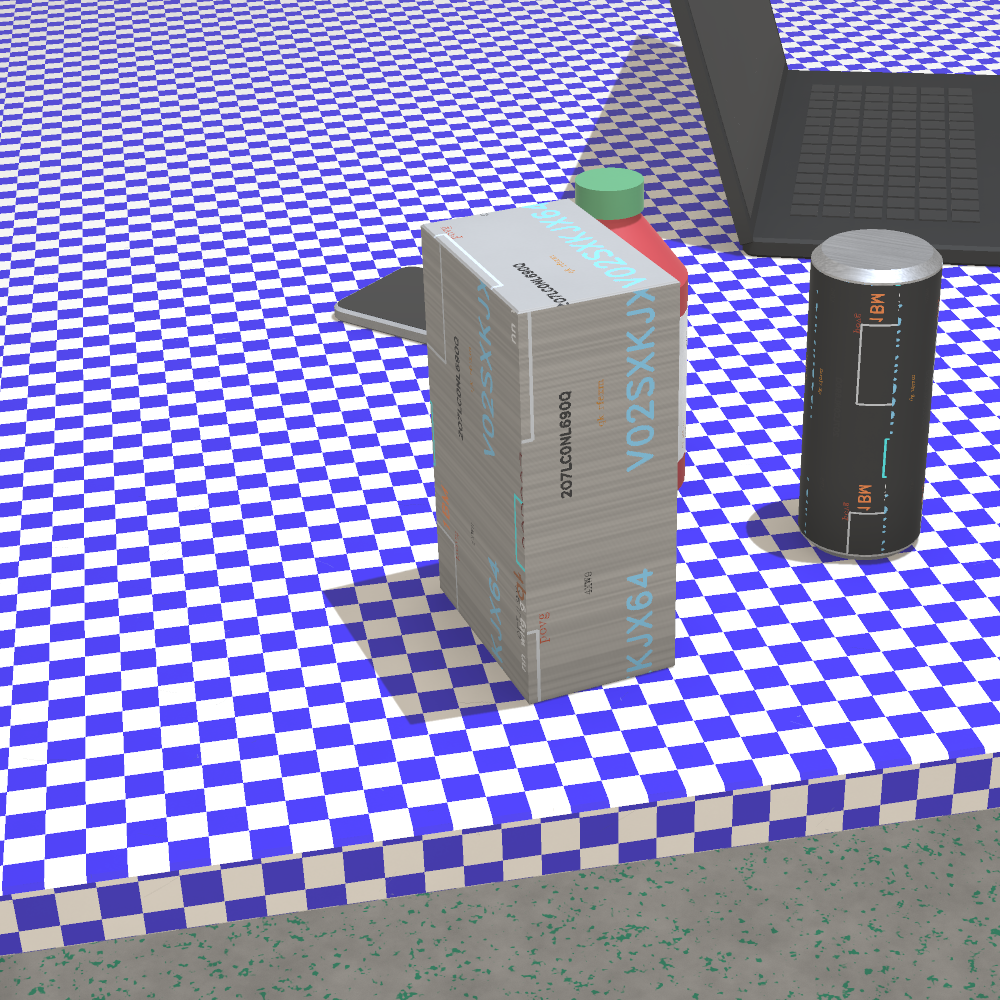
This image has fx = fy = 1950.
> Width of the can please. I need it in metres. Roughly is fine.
0.05 meters.
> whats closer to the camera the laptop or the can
The can.
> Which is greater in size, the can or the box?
The box.
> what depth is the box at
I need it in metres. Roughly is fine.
0.70 meters.
